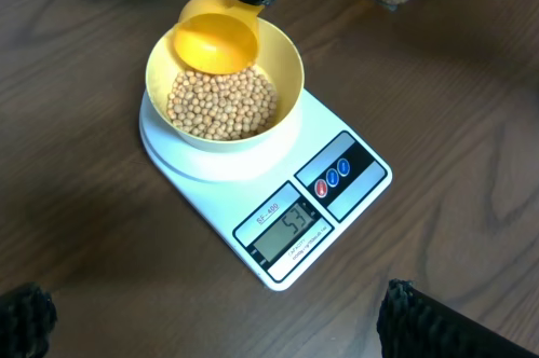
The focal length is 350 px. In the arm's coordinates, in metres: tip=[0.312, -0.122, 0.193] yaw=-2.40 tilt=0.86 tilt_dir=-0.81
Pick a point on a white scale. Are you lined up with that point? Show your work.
White scale: at (279, 193)
Going straight down, the gripper lands at: (221, 323)
Error right in the image ≈ 0.048 m
Error up in the image ≈ 0.101 m
Image right, in the arm's axes = (cos(yaw), sin(yaw)) = (cos(-2.40), sin(-2.40)) = (-0.737, -0.675)
Image up, in the arm's axes = (-sin(yaw), cos(yaw)) = (0.675, -0.737)
Move = error right × image right + error up × image up = 0.048 × (-0.737, -0.675) + 0.101 × (0.675, -0.737) = (0.033, -0.107) m
Target = tip + move = (0.312, -0.122) + (0.033, -0.107) = (0.345, -0.229) m
Distance to move = √(0.033² + (-0.107)²) = 0.112 m
Lined up (within 0.02 m)? 0.112 ≥ 0.02, so no
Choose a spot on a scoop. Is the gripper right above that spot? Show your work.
Scoop: at (217, 27)
Going straight down, the gripper lands at: (221, 323)
Error right in the image ≈ -0.003 m
Error up in the image ≈ 0.199 m
Image right, in the arm's axes = (cos(yaw), sin(yaw)) = (cos(-2.40), sin(-2.40)) = (-0.737, -0.675)
Image up, in the arm's axes = (-sin(yaw), cos(yaw)) = (0.675, -0.737)
Move = error right × image right + error up × image up = -0.003 × (-0.737, -0.675) + 0.199 × (0.675, -0.737) = (0.137, -0.145) m
Target = tip + move = (0.312, -0.122) + (0.137, -0.145) = (0.449, -0.267) m
Distance to move = √(0.137² + (-0.145)²) = 0.199 m
Lined up (within 0.02 m)? 0.199 ≥ 0.02, so no
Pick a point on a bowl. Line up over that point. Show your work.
Bowl: at (279, 63)
Going straight down, the gripper lands at: (221, 323)
Error right in the image ≈ 0.046 m
Error up in the image ≈ 0.199 m
Image right, in the arm's axes = (cos(yaw), sin(yaw)) = (cos(-2.40), sin(-2.40)) = (-0.737, -0.675)
Image up, in the arm's axes = (-sin(yaw), cos(yaw)) = (0.675, -0.737)
Move = error right × image right + error up × image up = 0.046 × (-0.737, -0.675) + 0.199 × (0.675, -0.737) = (0.100, -0.178) m
Target = tip + move = (0.312, -0.122) + (0.100, -0.178) = (0.412, -0.300) m
Distance to move = √(0.100² + (-0.178)²) = 0.204 m
Lined up before the move (within 0.02 m)? 0.204 ≥ 0.02, so no
